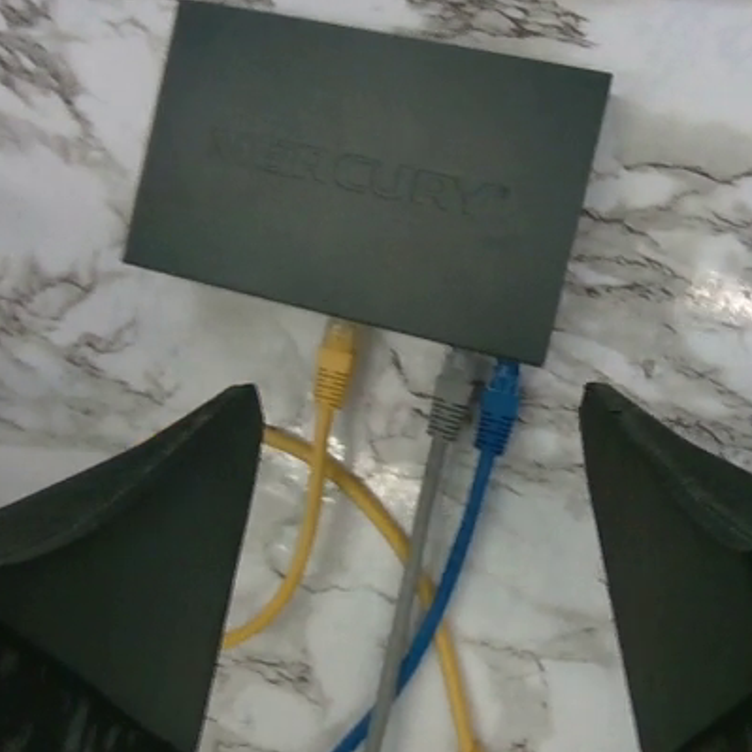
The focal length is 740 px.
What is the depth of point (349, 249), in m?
0.255
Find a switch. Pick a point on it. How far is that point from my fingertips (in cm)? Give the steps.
Where the fingertips would meet: at (417, 403), depth ≈ 14.9 cm
Switch: at (368, 196), depth ≈ 25.3 cm
Ahead = object depth - fingertip depth = 25.3 - 14.9 = 10.4 cm
Right of the fingertips ≈ -2.1 cm
Down from the fingertips ≈ -5.7 cm
Distance = √(ahead² + right² + down²) = √(10.4² + (-2.1)² + (-5.7)²) = 12.0 cm
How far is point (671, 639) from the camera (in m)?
0.091
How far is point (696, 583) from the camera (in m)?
0.082
